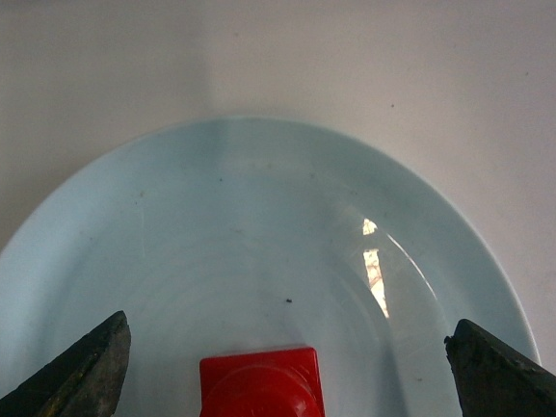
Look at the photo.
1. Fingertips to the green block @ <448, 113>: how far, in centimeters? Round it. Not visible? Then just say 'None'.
None
2. Operator question: how far should I jog the arm left/right and up/down to center on the pale blue round plate @ <229, 221>, in centimeters? Round it. Not visible? Then just say 'None'.
2 cm left, 0 cm up.
3. Is a small red plastic block in the frame?
Yes.
